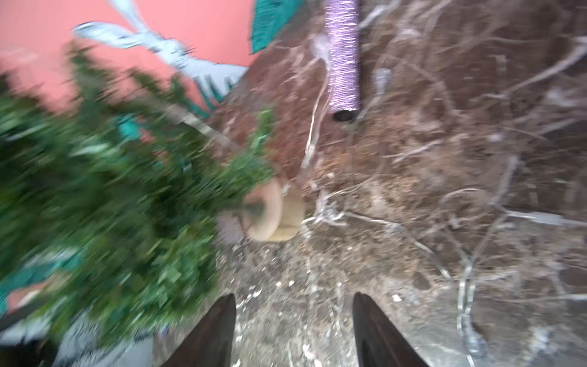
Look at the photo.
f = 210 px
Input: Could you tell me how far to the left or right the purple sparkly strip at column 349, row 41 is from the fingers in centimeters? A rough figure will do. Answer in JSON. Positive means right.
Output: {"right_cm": 7}
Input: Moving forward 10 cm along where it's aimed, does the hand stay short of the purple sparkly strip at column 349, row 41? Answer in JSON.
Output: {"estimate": true}
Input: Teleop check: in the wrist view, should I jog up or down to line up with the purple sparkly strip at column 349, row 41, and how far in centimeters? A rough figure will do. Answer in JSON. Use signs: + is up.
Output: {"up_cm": 13}
